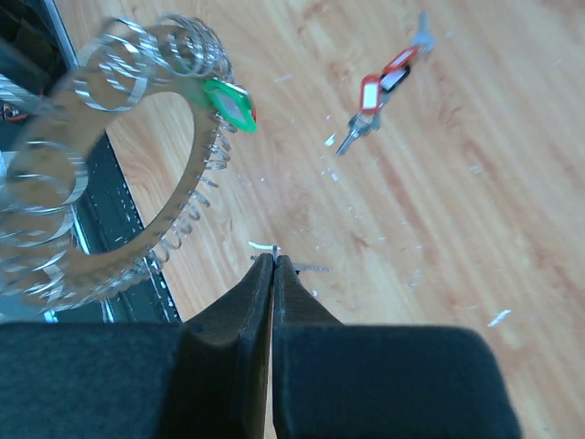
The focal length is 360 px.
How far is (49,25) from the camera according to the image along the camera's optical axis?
1.408 ft

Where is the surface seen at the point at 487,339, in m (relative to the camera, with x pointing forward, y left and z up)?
(0.353, -0.199, -0.123)

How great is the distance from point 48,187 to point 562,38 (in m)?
0.53

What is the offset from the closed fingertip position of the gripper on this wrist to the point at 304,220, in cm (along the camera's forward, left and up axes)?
(23.3, -2.3, 1.5)

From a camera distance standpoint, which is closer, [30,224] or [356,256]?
[30,224]

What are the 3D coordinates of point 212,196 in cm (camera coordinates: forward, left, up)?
(39.1, 8.5, 2.3)

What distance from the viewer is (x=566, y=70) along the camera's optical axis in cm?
40.1

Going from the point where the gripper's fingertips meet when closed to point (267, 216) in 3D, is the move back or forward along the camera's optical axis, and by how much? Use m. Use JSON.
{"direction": "forward", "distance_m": 0.235}

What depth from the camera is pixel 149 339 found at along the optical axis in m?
0.03

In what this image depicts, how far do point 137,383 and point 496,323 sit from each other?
0.41 m

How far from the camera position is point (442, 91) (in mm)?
402

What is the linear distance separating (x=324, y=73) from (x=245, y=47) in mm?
100

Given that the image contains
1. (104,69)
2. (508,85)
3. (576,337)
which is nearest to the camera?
(104,69)

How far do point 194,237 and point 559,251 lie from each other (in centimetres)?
38.4

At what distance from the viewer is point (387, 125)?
0.40 metres

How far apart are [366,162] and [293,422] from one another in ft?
1.25

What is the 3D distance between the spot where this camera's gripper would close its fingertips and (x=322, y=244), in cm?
23.2

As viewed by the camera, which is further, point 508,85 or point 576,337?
point 508,85

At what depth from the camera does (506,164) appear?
0.38 meters

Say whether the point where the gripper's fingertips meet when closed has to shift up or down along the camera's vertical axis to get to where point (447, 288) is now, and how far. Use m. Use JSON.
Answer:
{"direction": "down", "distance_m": 0.054}

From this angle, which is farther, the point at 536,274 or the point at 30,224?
the point at 536,274

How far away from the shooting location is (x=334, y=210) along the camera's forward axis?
383mm

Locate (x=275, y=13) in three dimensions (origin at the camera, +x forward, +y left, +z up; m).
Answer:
(0.428, 0.017, 0.247)

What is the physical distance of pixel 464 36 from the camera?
413 millimetres

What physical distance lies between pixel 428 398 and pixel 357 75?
425 millimetres

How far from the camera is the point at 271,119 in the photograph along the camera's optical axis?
404 mm

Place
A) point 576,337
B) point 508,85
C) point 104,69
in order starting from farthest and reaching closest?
point 508,85 → point 576,337 → point 104,69
